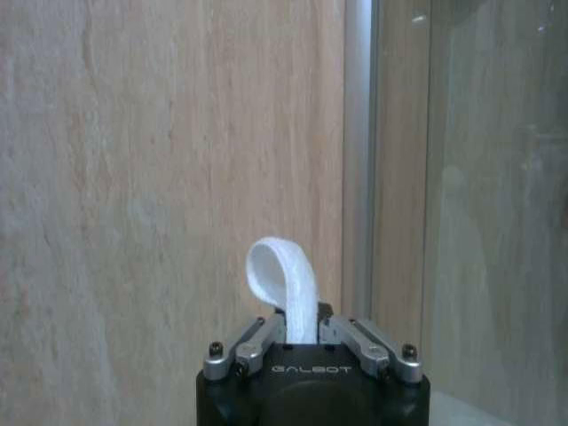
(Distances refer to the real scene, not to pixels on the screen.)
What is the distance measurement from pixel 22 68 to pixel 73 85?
0.024 m

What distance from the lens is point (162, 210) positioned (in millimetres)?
239

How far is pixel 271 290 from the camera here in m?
0.189

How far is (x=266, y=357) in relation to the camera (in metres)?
0.135

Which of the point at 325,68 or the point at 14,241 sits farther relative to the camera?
the point at 325,68

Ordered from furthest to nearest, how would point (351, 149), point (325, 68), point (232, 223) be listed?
point (351, 149)
point (325, 68)
point (232, 223)

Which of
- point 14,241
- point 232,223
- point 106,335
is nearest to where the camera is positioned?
point 14,241

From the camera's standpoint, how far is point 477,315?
1.321 ft

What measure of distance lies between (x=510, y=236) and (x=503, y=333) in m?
0.100

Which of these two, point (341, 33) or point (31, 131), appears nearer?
point (31, 131)

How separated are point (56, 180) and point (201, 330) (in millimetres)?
151

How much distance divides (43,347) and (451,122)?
0.472 metres

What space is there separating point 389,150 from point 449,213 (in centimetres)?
11.2

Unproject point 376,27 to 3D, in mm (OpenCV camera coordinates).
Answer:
(137, -215, 433)

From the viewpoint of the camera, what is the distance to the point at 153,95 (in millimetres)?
226

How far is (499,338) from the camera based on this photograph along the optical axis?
15.34 inches

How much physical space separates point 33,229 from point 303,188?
0.901 ft

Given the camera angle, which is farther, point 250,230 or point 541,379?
point 541,379

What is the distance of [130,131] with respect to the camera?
0.215 meters

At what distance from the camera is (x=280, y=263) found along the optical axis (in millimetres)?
180

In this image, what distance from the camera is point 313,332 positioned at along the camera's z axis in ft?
0.549

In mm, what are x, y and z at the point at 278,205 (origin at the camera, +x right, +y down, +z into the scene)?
(-10, -10, 346)

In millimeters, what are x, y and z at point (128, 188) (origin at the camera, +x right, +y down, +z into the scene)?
(-119, -16, 217)
